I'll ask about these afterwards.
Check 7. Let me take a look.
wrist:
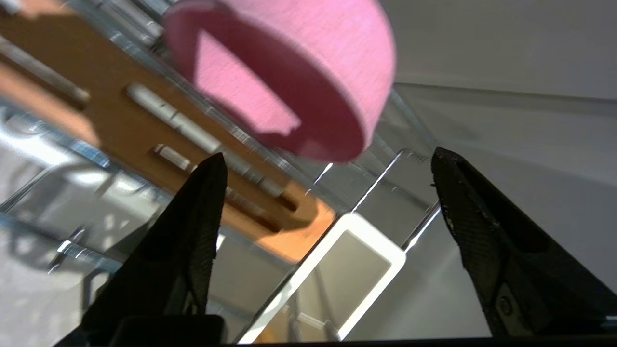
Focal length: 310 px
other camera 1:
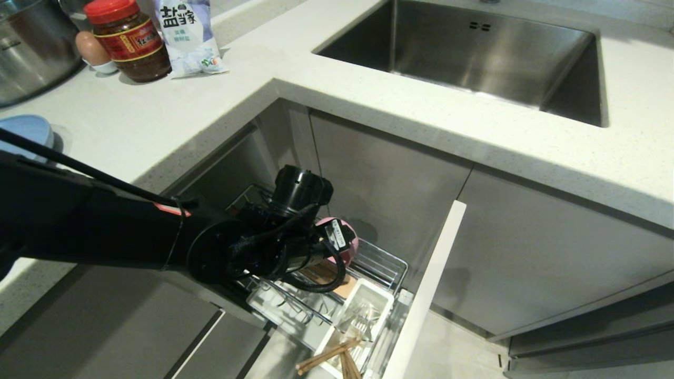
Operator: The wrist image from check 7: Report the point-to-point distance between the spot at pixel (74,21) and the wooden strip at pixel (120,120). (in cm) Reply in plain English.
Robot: 3.9 cm
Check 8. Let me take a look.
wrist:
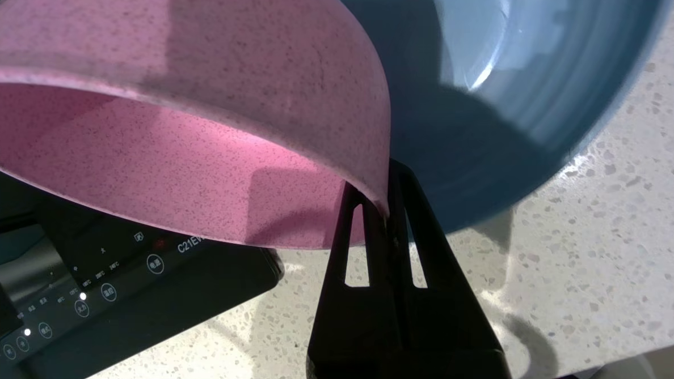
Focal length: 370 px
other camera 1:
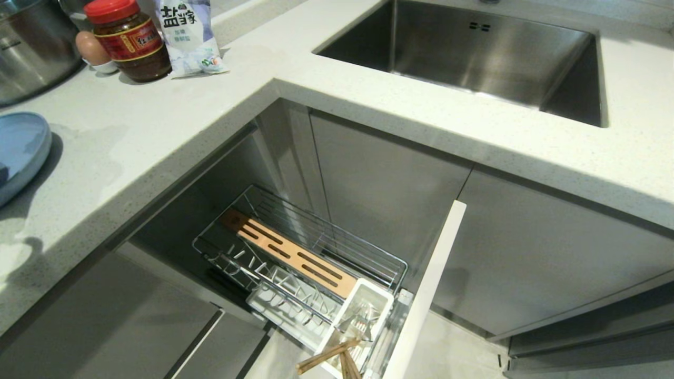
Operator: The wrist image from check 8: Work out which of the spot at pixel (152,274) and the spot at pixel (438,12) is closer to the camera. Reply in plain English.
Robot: Closer: the spot at pixel (438,12)
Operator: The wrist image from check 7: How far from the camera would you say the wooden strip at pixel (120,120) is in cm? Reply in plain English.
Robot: Roughly 13.6 cm from the viewpoint.
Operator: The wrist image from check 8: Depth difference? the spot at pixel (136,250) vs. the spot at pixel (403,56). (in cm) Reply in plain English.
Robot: It's 6.3 cm farther away.
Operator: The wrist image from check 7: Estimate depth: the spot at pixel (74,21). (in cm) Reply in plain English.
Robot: Estimated at 11.9 cm.
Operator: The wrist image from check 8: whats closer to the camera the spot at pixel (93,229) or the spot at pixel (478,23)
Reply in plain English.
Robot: the spot at pixel (478,23)
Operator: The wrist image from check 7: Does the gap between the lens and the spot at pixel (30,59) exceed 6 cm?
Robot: Yes.
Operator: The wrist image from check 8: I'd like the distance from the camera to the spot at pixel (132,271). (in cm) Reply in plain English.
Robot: Somewhere near 23.3 cm.
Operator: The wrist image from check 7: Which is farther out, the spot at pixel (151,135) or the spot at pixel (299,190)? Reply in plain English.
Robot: That's the spot at pixel (299,190).
